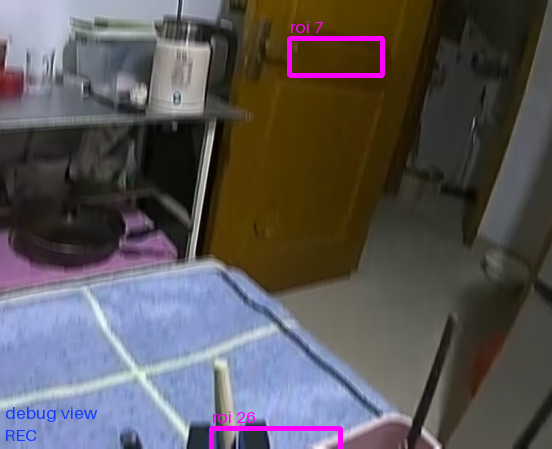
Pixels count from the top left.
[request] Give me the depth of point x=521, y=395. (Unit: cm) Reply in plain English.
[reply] The depth is 110 centimetres.
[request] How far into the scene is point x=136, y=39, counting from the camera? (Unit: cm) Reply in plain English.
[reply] Around 132 centimetres.
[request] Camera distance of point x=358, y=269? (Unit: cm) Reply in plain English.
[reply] Point x=358, y=269 sits about 235 centimetres away.
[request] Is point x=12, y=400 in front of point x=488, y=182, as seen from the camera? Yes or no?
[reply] Yes
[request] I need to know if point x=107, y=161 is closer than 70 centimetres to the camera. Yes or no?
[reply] No
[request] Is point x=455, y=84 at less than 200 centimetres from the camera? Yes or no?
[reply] No
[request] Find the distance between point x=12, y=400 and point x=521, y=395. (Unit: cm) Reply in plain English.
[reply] Roughly 112 centimetres in a straight line.
